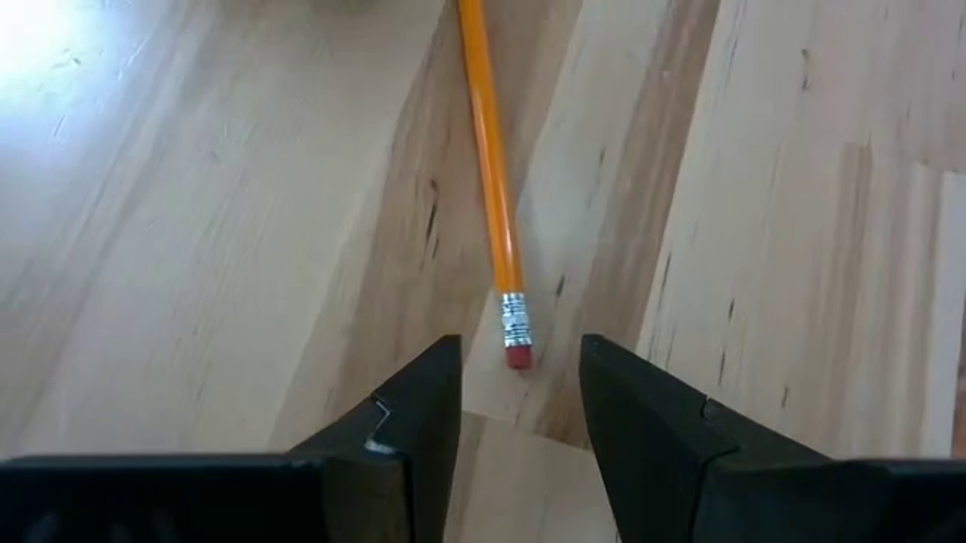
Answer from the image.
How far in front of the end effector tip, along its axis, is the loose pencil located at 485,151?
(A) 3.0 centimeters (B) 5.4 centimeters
(B) 5.4 centimeters
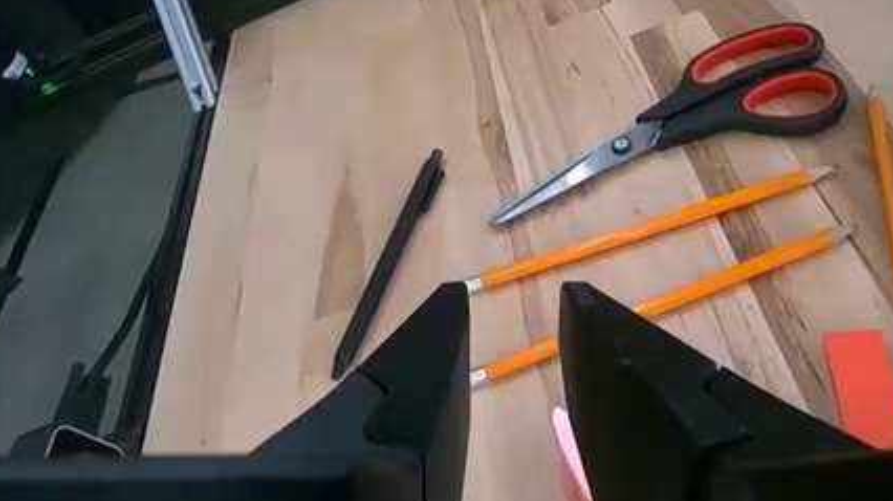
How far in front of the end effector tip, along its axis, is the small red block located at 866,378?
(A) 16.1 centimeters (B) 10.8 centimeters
(B) 10.8 centimeters
